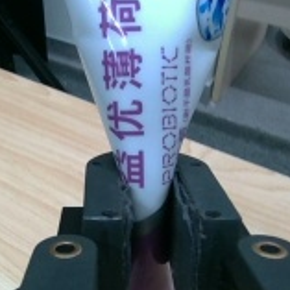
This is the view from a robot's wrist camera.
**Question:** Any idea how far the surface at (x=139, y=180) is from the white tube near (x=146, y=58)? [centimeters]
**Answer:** About 2.6 cm.

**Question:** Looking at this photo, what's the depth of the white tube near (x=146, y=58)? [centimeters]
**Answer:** About 7.6 cm.

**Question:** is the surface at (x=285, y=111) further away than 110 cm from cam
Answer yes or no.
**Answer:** Yes.

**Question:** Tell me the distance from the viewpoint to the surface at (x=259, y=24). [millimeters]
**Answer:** About 1656 mm.

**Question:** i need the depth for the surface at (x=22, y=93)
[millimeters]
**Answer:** About 431 mm.

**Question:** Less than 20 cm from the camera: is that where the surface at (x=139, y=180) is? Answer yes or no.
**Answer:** Yes.

